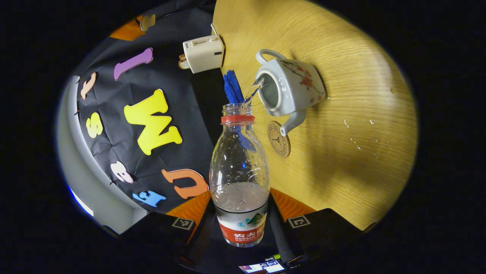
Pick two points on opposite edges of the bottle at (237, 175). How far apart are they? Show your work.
Physical size ~ 5.2 cm
Opposite edges: (209, 175), (269, 175)
Size in the image = 269 - 209 = 60 px
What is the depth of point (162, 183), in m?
0.670
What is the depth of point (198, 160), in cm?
65.5
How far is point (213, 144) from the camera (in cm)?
63.9
